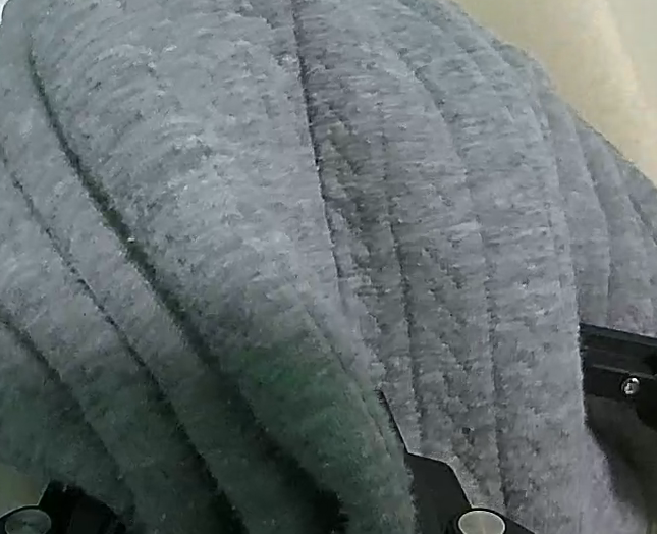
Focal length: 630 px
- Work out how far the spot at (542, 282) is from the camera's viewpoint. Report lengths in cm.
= 11.3
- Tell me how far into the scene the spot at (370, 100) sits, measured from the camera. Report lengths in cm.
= 10.9
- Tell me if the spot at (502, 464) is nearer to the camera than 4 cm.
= No.
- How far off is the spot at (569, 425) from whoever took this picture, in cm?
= 11.0
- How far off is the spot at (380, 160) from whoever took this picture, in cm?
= 10.9
